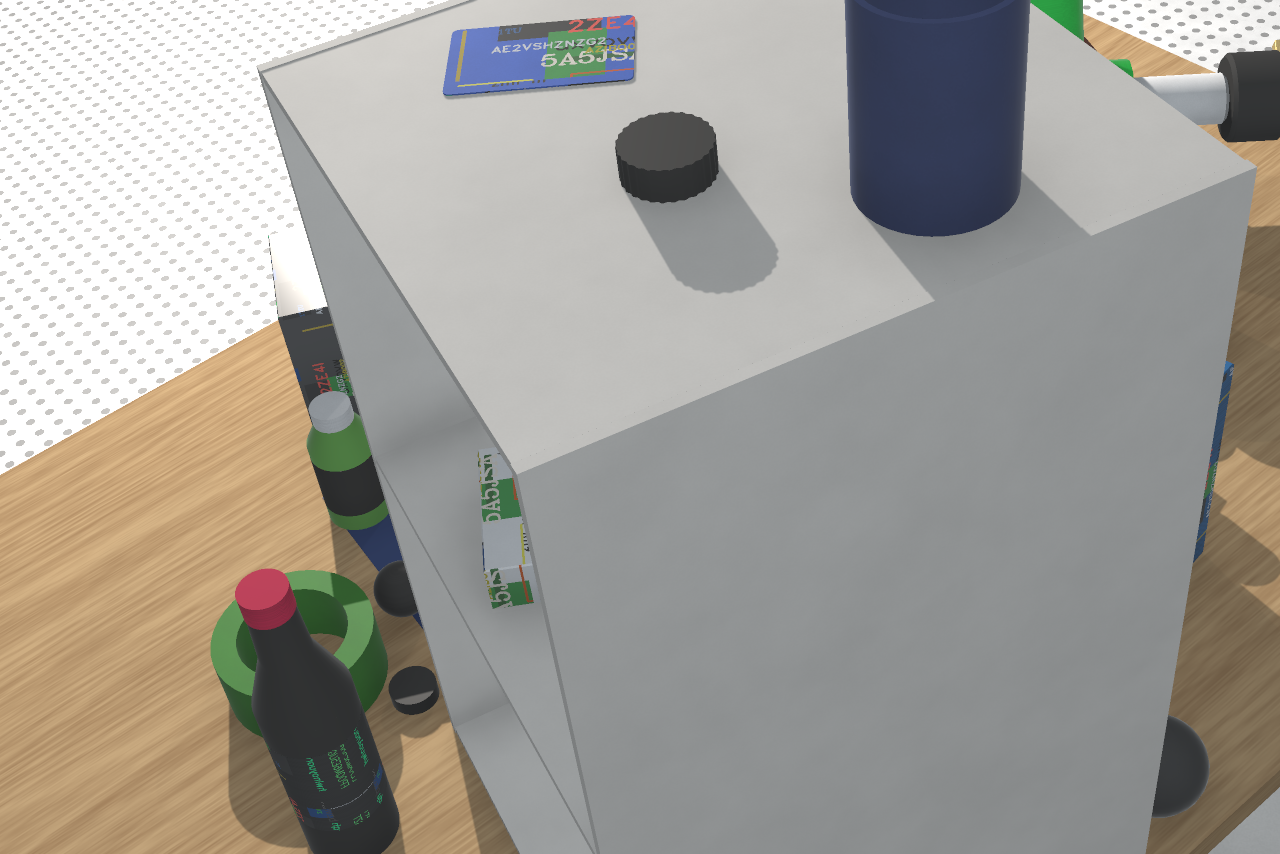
What distance is the ball near <394, 590> from the camera at (meters)?
1.231 meters
Distance from camera: which is greater, the point at <1269, 59> or the point at <297, 725>?
the point at <1269, 59>
Of the bottle near <315, 726> and the cap near <413, 690>, which has the smaller depth?
the bottle
The cap near <413, 690> and the ball near <394, 590>: distance (meters)?
0.075 meters
Does the point at <1188, 51> or the point at <566, 842> sit farther from the camera?
the point at <1188, 51>
